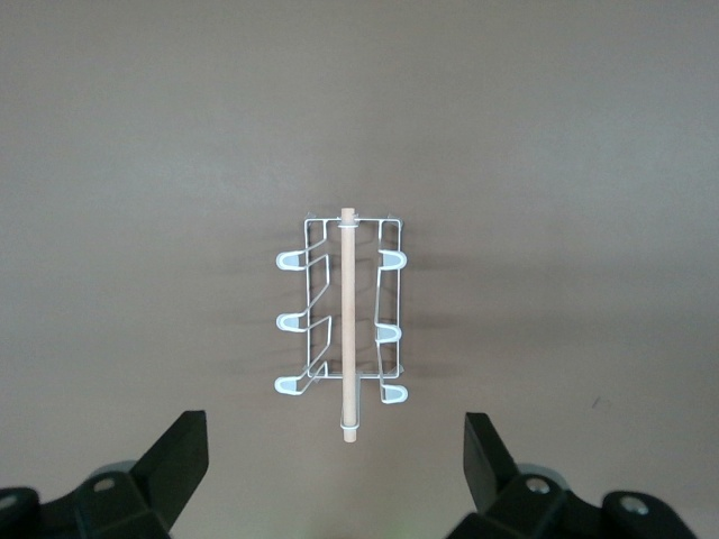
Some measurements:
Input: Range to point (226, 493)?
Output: 26.5 in
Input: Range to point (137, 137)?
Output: 23.6 in
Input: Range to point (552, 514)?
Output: 3.8 in
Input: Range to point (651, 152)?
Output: 23.2 in
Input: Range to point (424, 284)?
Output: 24.5 in
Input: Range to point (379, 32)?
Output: 22.6 in
